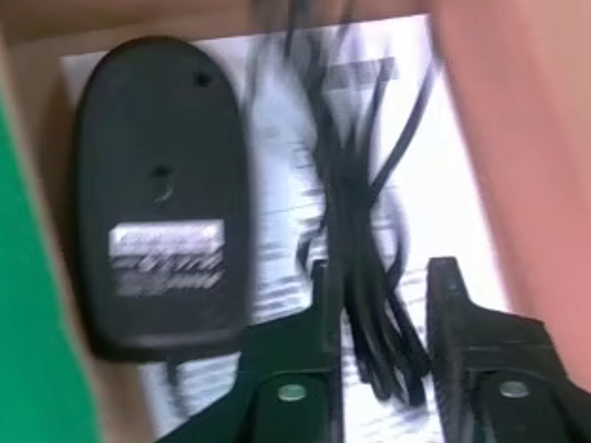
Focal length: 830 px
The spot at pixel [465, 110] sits 334 millimeters from the camera.
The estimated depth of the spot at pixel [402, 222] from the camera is 318 millimeters.
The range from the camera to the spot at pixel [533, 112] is 304 millimeters.
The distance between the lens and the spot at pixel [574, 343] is 307 millimeters.
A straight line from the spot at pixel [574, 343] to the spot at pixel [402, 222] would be 80 millimeters long.
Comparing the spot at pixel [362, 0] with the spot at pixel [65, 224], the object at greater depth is the spot at pixel [362, 0].
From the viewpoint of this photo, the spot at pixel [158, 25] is 307 millimeters away.
